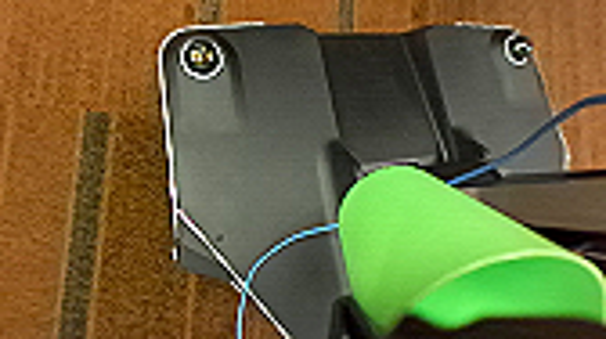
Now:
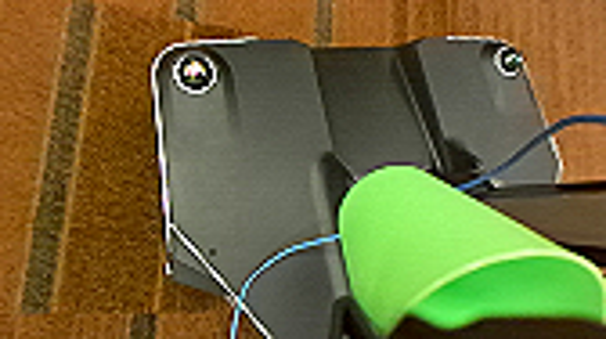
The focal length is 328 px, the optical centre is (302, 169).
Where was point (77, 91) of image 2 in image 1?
[94, 212]
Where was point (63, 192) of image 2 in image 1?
[82, 320]
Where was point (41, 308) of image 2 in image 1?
out of view
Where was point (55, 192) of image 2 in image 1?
[75, 320]
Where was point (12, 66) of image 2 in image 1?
[27, 191]
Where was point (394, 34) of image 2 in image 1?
hidden
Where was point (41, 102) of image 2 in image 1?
[58, 227]
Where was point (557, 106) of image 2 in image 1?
hidden
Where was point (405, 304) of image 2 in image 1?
on the gripper
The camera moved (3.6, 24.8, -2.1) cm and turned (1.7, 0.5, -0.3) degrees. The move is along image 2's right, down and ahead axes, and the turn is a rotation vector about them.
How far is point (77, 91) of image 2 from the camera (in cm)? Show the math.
Same point in image 1: (94, 212)
Lens distortion: small
With the camera's turn undone = (94, 212) rotated by (-1.7, -0.5, 0.3) degrees = (89, 221)
Disparity in y = 221 − 91 = 130 px
Pixels from centre = 221 − 169 = 52 px
Depth = (focal length × move down − pixels from centre × move ahead) / disparity = (328 × 24.8 − 52 × (-2.1)) / 130 = (8134.4 − (-109.2)) / 130 = 8243.6 / 130 = 63.4 cm
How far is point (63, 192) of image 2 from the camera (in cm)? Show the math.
Same point in image 1: (82, 320)
Lens distortion: small
With the camera's turn undone = (82, 320) rotated by (-1.7, -0.5, 0.3) degrees = (74, 332)
Disparity in y = 332 − 192 = 140 px
Pixels from centre = 332 − 169 = 163 px
Depth = (focal length × move down − pixels from centre × move ahead) / disparity = (328 × 24.8 − 163 × (-2.1)) / 140 = (8134.4 − (-342.3)) / 140 = 8476.7 / 140 = 60.5 cm
